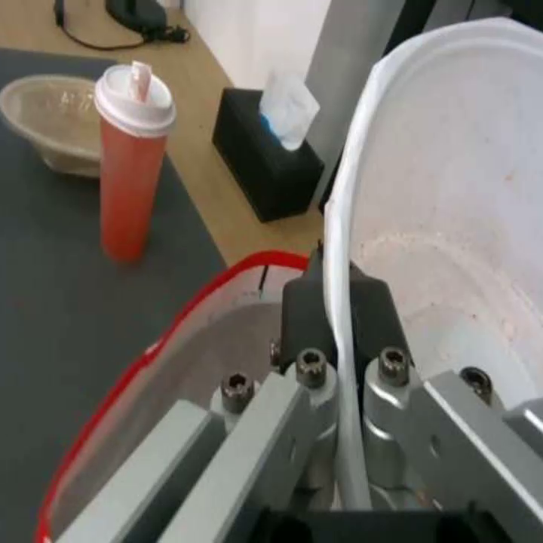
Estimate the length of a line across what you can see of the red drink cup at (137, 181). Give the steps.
Physical size: about 19.3 cm
Endpoints: (134, 97), (141, 255)
Size in the image = sqrt((141 - 134)^2 + (255 - 97)^2) = 158 px
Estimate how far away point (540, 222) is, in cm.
19.5
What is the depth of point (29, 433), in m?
0.37
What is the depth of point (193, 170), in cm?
70.2
